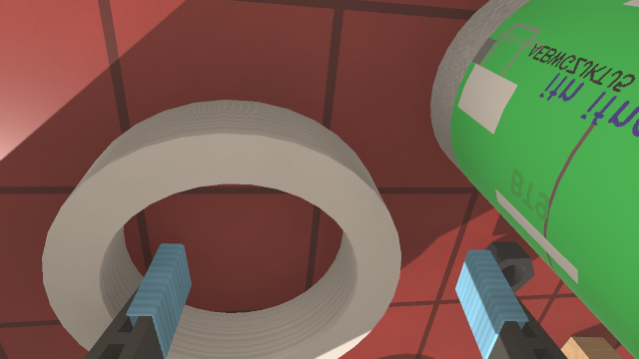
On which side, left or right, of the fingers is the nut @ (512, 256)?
right
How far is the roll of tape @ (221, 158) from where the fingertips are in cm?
roughly 6.4 centimetres
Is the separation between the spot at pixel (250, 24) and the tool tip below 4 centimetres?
no
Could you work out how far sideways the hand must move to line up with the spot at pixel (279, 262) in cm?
left 1.8 centimetres
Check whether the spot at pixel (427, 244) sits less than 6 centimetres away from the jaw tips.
yes
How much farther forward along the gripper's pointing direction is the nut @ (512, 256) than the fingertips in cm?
roughly 0.9 centimetres
